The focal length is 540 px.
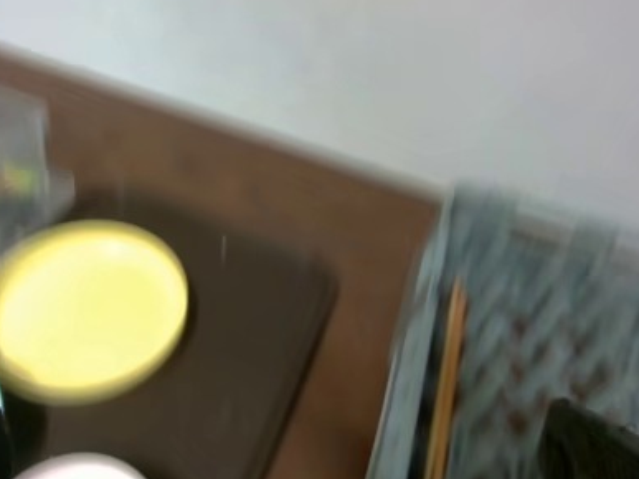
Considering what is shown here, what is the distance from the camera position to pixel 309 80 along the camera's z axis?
0.655 meters

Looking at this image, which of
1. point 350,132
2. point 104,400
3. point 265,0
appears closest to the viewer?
point 104,400

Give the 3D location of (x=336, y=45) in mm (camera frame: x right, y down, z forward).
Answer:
(17, -220, 619)

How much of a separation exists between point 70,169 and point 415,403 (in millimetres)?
478

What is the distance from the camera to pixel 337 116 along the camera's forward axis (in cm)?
67.3

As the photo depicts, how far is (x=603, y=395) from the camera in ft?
1.625

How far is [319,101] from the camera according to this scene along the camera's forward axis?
668 mm

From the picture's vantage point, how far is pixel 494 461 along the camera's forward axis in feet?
1.427

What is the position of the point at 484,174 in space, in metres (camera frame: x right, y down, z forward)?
(0.194, -0.077, 0.663)

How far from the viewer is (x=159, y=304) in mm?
494

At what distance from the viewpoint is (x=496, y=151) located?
2.104ft

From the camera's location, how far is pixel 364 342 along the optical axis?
513mm

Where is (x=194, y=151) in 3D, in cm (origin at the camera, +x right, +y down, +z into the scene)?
(-16.1, -11.3, 67.4)

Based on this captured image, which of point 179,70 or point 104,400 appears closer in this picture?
point 104,400

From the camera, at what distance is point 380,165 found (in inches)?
27.56

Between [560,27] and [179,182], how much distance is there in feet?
1.402

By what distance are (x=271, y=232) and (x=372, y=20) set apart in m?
0.252

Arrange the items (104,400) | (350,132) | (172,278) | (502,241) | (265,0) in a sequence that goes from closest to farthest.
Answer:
(104,400) < (172,278) < (502,241) < (265,0) < (350,132)

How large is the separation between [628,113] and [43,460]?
0.625 metres

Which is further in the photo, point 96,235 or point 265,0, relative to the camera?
point 265,0

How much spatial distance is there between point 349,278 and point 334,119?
0.721ft

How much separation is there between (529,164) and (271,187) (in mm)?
297

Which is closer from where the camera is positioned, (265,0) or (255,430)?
(255,430)
